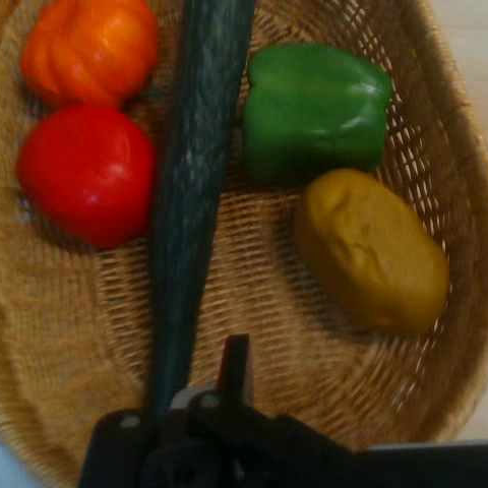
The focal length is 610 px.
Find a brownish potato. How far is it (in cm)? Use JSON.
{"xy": [372, 250], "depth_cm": 29.6}
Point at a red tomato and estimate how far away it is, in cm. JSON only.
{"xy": [86, 173], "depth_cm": 32.1}
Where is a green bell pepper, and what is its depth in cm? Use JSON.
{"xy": [317, 107], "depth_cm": 31.6}
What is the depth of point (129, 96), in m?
0.363
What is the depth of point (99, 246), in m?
0.356
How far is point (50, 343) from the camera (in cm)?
34.2
